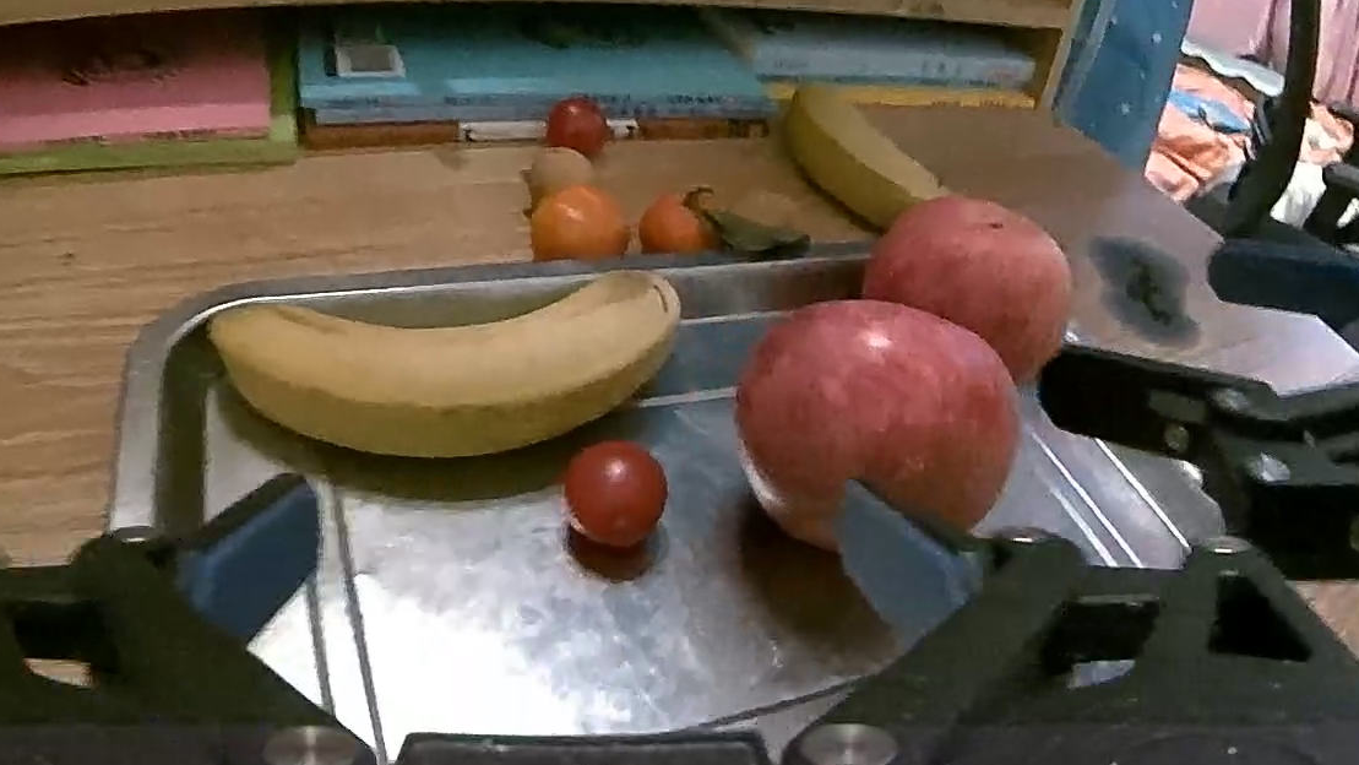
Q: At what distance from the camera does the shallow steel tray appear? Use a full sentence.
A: The picture puts the shallow steel tray at a depth of 0.19m.
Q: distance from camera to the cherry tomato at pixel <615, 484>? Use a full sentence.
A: From the lens, the cherry tomato at pixel <615, 484> is about 0.21m away.
